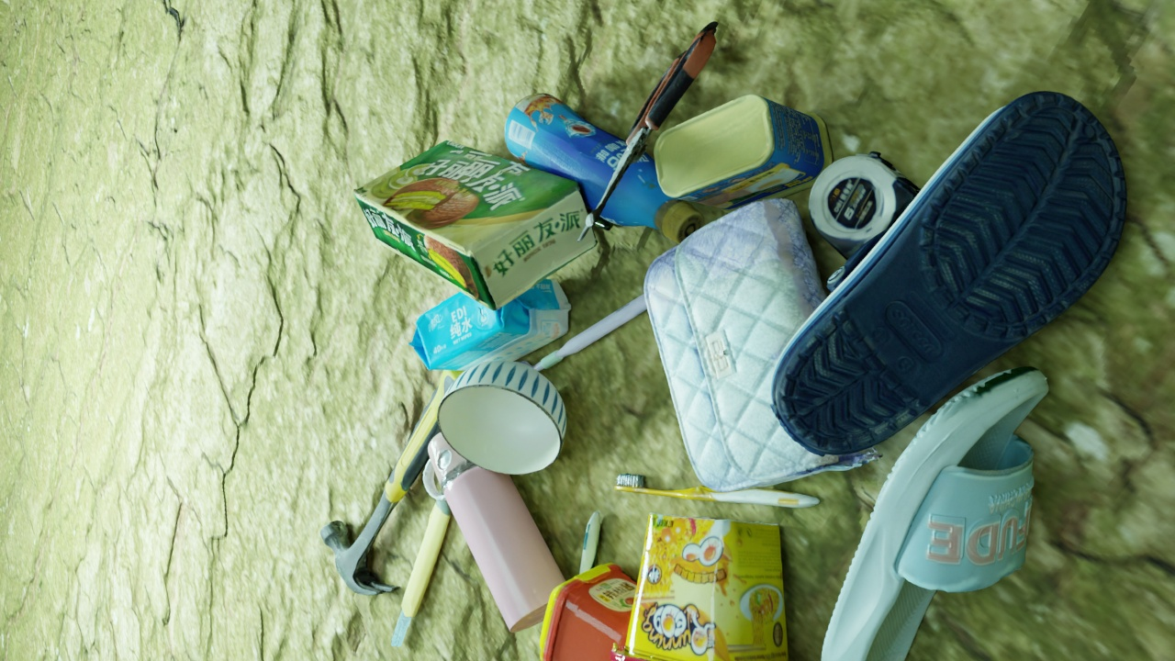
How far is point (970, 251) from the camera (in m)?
0.47
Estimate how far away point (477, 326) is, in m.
0.76
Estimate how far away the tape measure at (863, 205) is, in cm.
58.0
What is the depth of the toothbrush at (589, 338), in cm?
75.9
